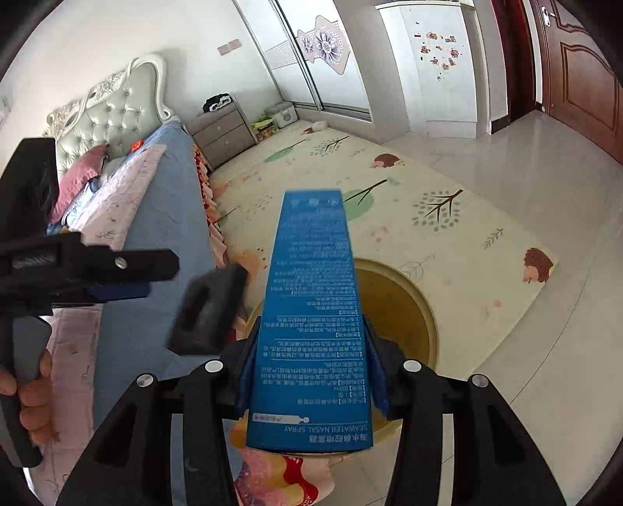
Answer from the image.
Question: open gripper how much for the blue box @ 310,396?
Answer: 4.4 cm

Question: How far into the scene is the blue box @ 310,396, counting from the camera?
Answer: 7.9 cm

